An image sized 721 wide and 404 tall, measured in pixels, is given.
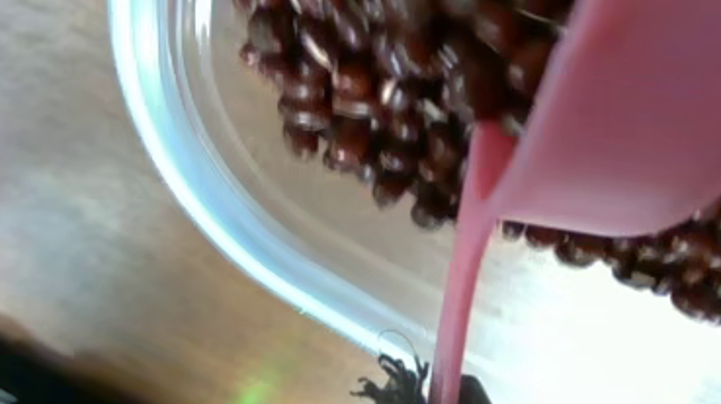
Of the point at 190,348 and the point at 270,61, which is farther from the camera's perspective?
the point at 190,348

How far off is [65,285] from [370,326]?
153mm

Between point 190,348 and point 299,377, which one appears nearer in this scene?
point 299,377

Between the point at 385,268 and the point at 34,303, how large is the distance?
7.89 inches

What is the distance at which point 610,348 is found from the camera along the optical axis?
0.19m

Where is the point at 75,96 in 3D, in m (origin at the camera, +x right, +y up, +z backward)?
(-0.092, 0.035, -0.219)

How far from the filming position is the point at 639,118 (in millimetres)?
85

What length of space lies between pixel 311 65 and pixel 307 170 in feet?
0.32

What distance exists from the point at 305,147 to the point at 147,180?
0.443 ft

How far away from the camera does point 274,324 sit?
252mm

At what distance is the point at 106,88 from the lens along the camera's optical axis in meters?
0.21

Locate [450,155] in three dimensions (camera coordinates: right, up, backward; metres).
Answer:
(0.015, 0.008, -0.102)

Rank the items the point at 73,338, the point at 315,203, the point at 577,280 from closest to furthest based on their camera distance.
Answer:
the point at 577,280 → the point at 315,203 → the point at 73,338

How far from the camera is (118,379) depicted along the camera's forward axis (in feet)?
1.09

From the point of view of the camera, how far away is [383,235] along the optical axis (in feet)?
0.64

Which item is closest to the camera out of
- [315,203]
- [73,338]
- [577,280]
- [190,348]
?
[577,280]

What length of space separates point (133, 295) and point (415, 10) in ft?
0.75

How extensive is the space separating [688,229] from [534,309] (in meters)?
0.09

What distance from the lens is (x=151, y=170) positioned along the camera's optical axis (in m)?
0.23

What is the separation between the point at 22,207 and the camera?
0.899ft

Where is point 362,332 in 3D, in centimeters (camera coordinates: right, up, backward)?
(0.2, -4.6, -22.8)

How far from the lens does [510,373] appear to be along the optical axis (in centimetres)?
21.3
